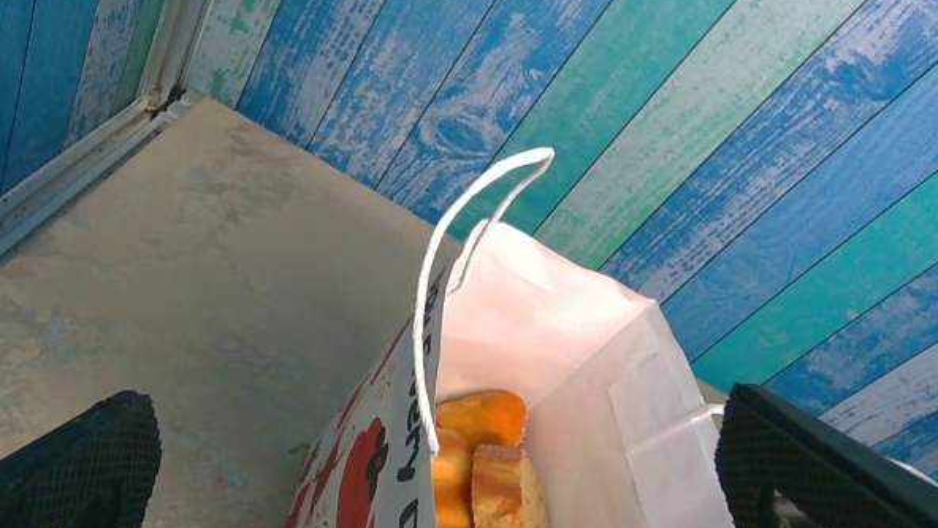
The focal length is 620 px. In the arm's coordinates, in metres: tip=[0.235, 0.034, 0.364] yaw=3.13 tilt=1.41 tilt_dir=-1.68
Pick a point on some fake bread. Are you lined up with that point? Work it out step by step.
Fake bread: pixel (491, 470)
Going straight down, the gripper lands: below the image
Offset right in the image ≈ 0.124 m
Offset up in the image ≈ 0.106 m
Image right, in the arm's axes = (cos(yaw), sin(yaw)) = (cos(3.13), sin(3.13)) = (-1.000, 0.012)
Image up, in the arm's axes = (-sin(yaw), cos(yaw)) = (-0.012, -1.000)
Move = offset right × image right + offset up × image up = 0.124 × (-1.000, 0.012) + 0.106 × (-0.012, -1.000) = (-0.125, -0.105) m
Target = tip + move = (0.235, 0.034) + (-0.125, -0.105) = (0.110, -0.071) m
Length of the move = √((-0.125)² + (-0.105)²) = 0.163 m
Lined up (within 0.02 m)? 0.163 ≥ 0.02, so no
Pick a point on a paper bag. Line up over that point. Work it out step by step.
Paper bag: pixel (590, 365)
Going straight down, the gripper lands: below the image
Offset right in the image ≈ 0.187 m
Offset up in the image ≈ 0.179 m
Image right, in the arm's axes = (cos(yaw), sin(yaw)) = (cos(3.13), sin(3.13)) = (-1.000, 0.012)
Image up, in the arm's axes = (-sin(yaw), cos(yaw)) = (-0.012, -1.000)
Move = offset right × image right + offset up × image up = 0.187 × (-1.000, 0.012) + 0.179 × (-0.012, -1.000) = (-0.189, -0.177) m
Target = tip + move = (0.235, 0.034) + (-0.189, -0.177) = (0.046, -0.143) m
Length of the move = √((-0.189)² + (-0.177)²) = 0.259 m
Lined up already (within 0.02 m)? 0.259 ≥ 0.02, so no
